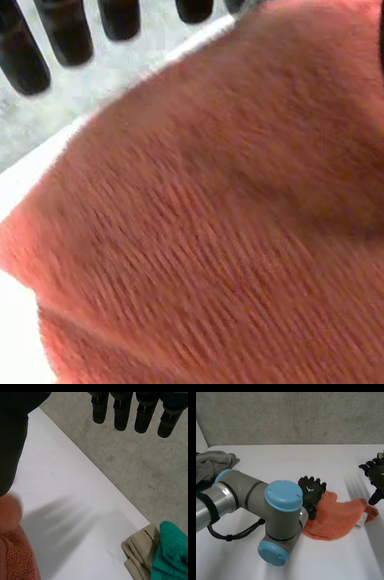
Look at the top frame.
Query: How far from pixel (x=44, y=150) is pixel (x=3, y=76) in millimetres? Format: JSON
Result: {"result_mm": 118}
Query: How far away from the viewer does pixel (x=3, y=76) sit in millimetres? Format: JSON
Result: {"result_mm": 632}
Query: Give me the depth of pixel (x=33, y=8). [millimetres] Format: JSON
Result: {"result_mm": 645}
Query: For this image, determine the depth of pixel (x=155, y=45). [millimetres] Format: JSON
Result: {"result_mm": 783}
Query: What's the spatial distance between pixel (x=155, y=45) and pixel (x=42, y=120) in millimetres? Format: JSON
Result: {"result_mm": 242}
Query: Find the distance between pixel (x=33, y=8) and pixel (x=41, y=37). [millimetres] Format: JSON
Result: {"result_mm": 40}
